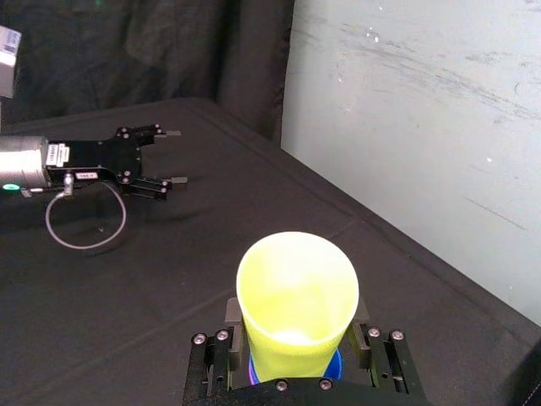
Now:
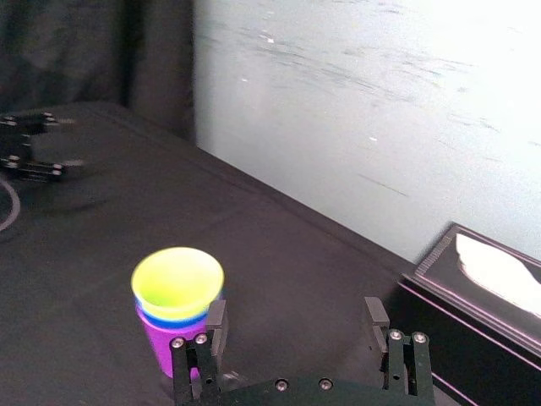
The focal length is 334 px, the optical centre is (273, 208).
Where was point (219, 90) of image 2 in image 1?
[310, 89]
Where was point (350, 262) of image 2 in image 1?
[463, 318]
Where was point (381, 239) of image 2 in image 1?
[481, 271]
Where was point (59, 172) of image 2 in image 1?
[165, 190]
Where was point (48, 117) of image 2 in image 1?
[157, 129]
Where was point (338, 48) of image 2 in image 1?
[460, 52]
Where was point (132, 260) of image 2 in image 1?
[227, 285]
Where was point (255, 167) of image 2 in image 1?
[341, 172]
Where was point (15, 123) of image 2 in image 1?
[128, 135]
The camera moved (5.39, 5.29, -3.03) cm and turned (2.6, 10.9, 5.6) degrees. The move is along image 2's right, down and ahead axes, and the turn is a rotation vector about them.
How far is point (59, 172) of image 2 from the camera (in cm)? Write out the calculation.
In image 1: (165, 190)
Lens distortion: small
Corrected for the turn = (165, 190) rotated by (-2.6, -10.9, -5.6) degrees = (89, 219)
Disparity in y = 219 - 172 = 47 px
Pixels from centre = 219 - 208 = 11 px
Depth = (focal length * move down - pixels from centre * move ahead) / disparity = (334 * 5.29 - 11 * (-3.03)) / 47 = (1766.86 - (-33.33)) / 47 = 1800.19 / 47 = 38.3 cm
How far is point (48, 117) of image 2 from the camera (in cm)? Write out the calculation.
In image 1: (157, 129)
Lens distortion: small
Corrected for the turn = (157, 129) rotated by (-2.6, -10.9, -5.6) degrees = (74, 154)
Disparity in y = 154 - 117 = 37 px
Pixels from centre = 154 - 208 = -54 px
Depth = (focal length * move down - pixels from centre * move ahead) / disparity = (334 * 5.29 - (-54) * (-3.03)) / 37 = (1766.86 - 163.62) / 37 = 1603.24 / 37 = 43.3 cm
